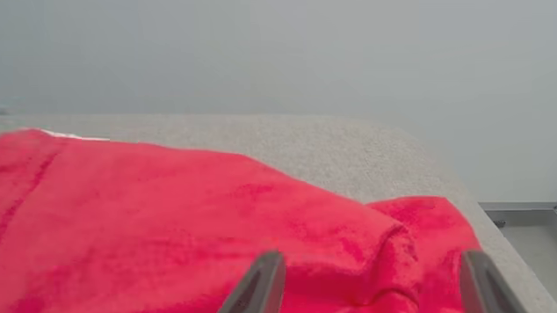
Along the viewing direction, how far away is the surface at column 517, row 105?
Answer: Its depth is about 70.6 centimeters.
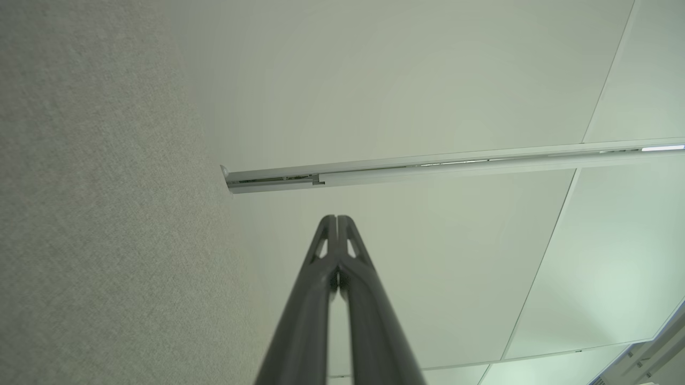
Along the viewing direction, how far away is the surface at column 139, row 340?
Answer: Its depth is about 18.5 centimeters.
